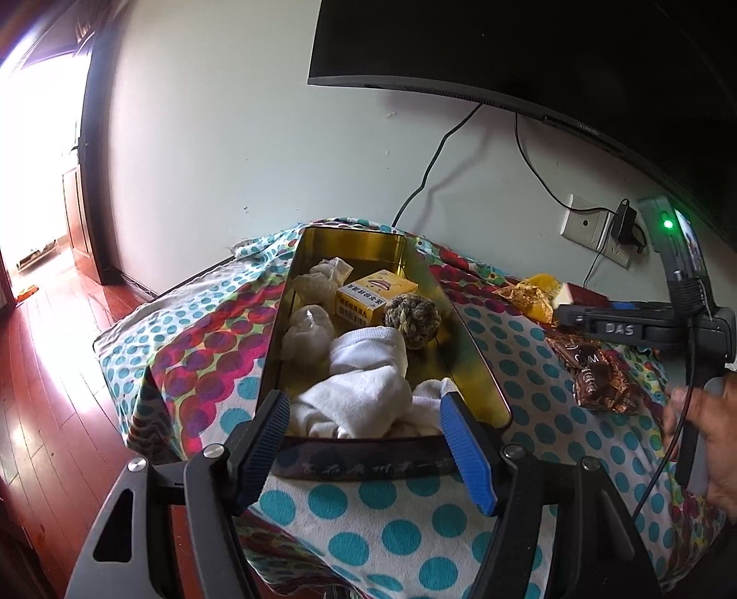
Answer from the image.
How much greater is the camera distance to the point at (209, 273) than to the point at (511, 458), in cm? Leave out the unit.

59.2

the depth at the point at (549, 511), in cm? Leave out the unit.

14.1

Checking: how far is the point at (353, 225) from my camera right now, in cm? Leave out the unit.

53.3

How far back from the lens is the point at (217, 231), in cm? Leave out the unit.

77.8

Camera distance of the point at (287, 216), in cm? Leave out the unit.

65.3

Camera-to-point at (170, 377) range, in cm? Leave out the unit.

20.5

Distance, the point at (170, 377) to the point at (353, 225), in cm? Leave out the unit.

43.0

